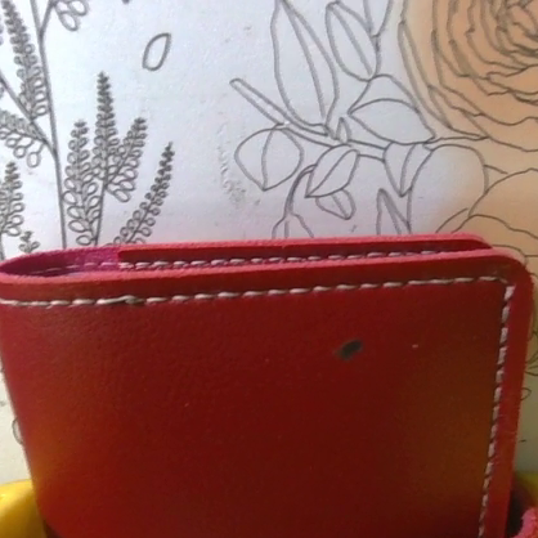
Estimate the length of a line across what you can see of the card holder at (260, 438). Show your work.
Actual span ≈ 6.7 cm
Edge pixels: (23, 440), (517, 425)
Span in the image = √((517 - 23)² + (440 - 425)²) = 494 px
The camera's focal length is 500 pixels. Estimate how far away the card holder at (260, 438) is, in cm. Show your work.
Depth = focal length · actual span / span in the image = 500 · 6.7 / 494 = 6.8 cm
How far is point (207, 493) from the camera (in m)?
0.067
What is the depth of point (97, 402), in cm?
6.3
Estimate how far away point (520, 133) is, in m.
0.073
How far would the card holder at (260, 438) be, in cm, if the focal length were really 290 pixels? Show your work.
Depth = focal length · actual span / span in the image = 290 · 6.7 / 494 = 3.9 cm
